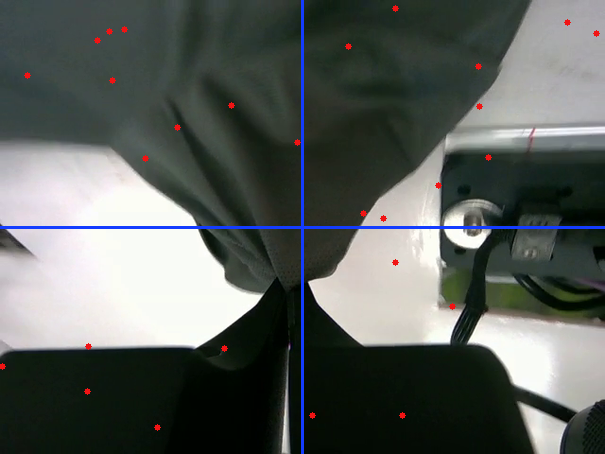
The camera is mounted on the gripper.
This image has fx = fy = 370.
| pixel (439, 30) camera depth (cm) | 13.5 |
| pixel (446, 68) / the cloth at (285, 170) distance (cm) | 7.3 |
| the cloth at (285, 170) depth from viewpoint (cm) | 15.4 |
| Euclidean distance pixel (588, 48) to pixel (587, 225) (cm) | 8.0 |
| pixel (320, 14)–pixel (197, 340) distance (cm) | 34.3 |
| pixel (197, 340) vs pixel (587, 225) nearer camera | pixel (587, 225) |
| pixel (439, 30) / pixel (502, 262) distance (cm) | 12.5 |
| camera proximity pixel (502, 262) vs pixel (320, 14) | pixel (320, 14) |
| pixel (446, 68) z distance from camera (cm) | 14.0 |
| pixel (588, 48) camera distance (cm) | 12.8 |
